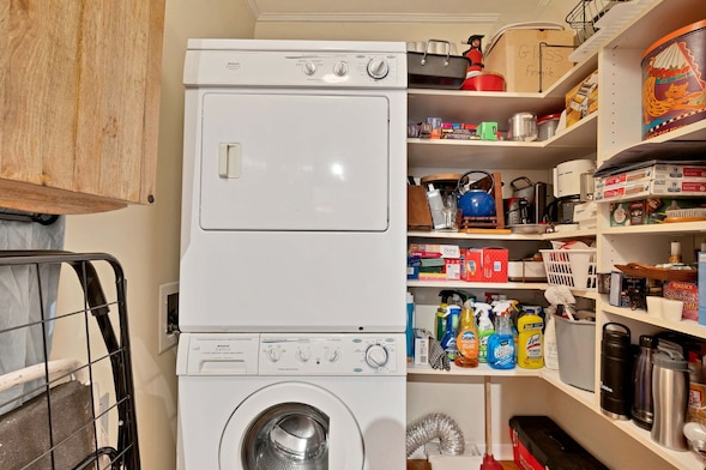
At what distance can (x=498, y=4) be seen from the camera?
2.06 m

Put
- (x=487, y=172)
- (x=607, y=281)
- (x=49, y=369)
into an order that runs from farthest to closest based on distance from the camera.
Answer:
(x=487, y=172) > (x=607, y=281) > (x=49, y=369)

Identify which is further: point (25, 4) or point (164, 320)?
point (164, 320)

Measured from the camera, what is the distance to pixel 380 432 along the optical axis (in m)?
1.25

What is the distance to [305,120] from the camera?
4.28 ft

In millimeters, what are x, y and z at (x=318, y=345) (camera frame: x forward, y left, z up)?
(1269, 124, -392)

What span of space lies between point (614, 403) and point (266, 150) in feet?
4.49

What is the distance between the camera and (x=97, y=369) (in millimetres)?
1010

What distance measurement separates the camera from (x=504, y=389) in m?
2.03

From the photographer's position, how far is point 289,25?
2222 mm

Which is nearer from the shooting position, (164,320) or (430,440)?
(164,320)

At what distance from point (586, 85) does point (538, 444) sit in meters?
1.56

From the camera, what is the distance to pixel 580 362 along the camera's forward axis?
129 centimetres

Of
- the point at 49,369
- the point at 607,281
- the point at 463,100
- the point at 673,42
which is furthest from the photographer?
the point at 463,100

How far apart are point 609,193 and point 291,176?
3.34 feet

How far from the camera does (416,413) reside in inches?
79.6

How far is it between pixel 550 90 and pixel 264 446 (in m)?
1.87

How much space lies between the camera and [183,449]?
3.99ft

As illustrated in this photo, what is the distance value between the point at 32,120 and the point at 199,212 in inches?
31.3

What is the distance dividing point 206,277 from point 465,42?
187cm

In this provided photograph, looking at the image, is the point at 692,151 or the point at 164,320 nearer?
the point at 692,151

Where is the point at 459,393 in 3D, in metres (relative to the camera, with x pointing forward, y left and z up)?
(2.04, -0.60, -0.89)

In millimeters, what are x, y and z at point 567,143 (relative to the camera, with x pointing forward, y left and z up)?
(1560, -916, 393)
